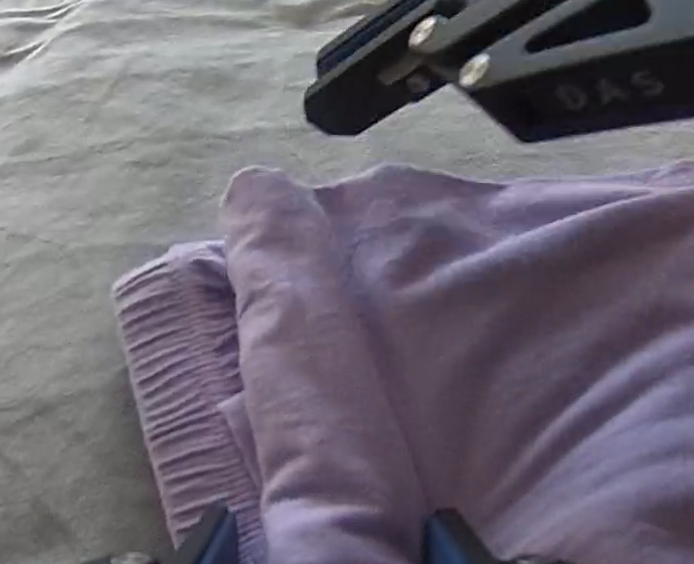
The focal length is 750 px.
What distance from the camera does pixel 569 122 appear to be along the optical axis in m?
0.127

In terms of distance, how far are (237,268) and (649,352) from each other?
0.341 ft

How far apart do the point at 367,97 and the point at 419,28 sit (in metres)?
0.027

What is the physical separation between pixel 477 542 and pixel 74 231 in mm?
181

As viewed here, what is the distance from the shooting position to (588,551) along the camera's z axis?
5.56 inches

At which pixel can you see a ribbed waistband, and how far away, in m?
(178, 369), 0.183 m

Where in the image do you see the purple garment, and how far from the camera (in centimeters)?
(540,389), 17.1 centimeters

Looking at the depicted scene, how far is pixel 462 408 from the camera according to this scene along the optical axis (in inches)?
6.72

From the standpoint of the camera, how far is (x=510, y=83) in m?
0.126

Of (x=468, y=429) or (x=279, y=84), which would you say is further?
(x=279, y=84)

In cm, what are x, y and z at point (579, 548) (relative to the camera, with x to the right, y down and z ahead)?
(4.8, 5.4, 14.2)

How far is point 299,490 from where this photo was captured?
15.0 centimetres

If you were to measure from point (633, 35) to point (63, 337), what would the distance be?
0.173m

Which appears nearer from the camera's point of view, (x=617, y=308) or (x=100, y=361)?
(x=617, y=308)

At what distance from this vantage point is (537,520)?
153 millimetres

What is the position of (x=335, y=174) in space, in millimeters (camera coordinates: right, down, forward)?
(-4, -39, 270)

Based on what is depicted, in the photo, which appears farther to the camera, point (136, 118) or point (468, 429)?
point (136, 118)

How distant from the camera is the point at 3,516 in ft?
0.551

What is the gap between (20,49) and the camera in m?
0.360
